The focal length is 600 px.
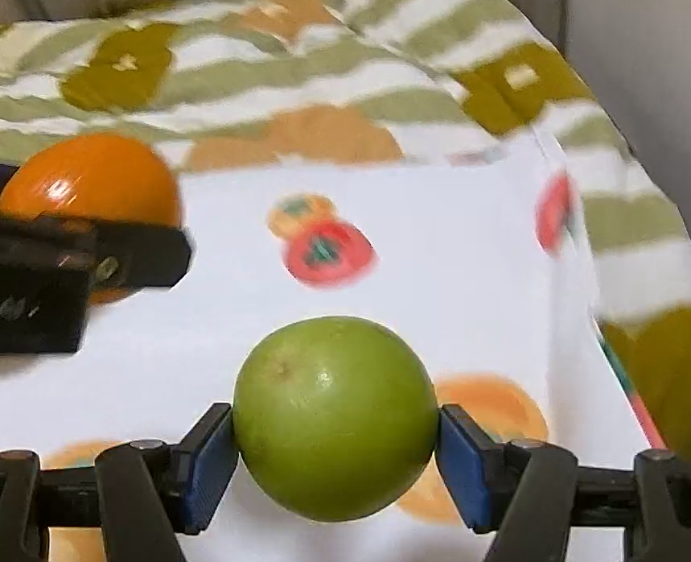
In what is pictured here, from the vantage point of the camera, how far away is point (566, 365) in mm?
274

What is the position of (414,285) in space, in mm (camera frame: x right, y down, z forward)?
(42, 3, 367)

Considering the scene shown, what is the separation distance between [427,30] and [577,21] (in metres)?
0.503

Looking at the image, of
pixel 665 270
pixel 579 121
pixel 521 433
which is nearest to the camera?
pixel 521 433

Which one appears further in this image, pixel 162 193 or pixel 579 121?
pixel 579 121

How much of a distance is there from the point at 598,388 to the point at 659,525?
188 millimetres

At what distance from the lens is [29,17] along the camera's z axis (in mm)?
1261

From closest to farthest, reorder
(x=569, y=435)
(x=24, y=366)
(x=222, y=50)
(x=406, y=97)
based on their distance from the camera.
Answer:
(x=569, y=435), (x=24, y=366), (x=406, y=97), (x=222, y=50)

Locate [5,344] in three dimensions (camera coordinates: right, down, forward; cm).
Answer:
(-6.5, 1.2, 10.1)

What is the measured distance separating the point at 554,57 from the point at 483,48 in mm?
125

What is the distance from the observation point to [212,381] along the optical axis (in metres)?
0.328

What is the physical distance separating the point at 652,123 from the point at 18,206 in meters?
1.109

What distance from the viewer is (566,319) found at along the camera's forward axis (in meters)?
0.294

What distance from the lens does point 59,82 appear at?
1.013 meters

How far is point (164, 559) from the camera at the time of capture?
0.064 m

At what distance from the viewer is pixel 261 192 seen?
0.445 meters

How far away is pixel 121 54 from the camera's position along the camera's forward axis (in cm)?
102.2

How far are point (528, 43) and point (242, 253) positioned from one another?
0.736 meters

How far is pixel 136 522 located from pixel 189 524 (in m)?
0.025

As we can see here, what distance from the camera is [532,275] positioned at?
0.361 meters

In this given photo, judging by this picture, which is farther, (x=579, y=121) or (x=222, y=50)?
(x=222, y=50)

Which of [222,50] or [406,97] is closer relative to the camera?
[406,97]

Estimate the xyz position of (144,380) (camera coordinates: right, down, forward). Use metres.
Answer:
(-0.116, 0.058, 0.330)
